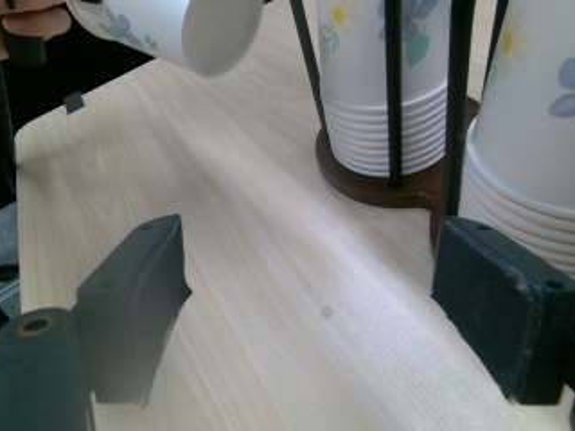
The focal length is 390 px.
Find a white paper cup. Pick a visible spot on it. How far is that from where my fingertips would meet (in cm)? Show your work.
Where the fingertips would meet: at (305, 237), depth: about 11.2 cm
White paper cup: at (196, 33), depth: about 17.1 cm
Forward = object depth - fingertip depth = 17.1 - 11.2 = 5.9 cm
Right of the fingertips: about -4.3 cm
Down from the fingertips: about -8.6 cm
Total distance = sqrt(forward^2 + right^2 + down^2) = sqrt(5.9^2 + (-4.3)^2 + (-8.6)^2) = 11.3 cm
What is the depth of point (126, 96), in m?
0.420
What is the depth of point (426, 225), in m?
0.206
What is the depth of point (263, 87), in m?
0.353
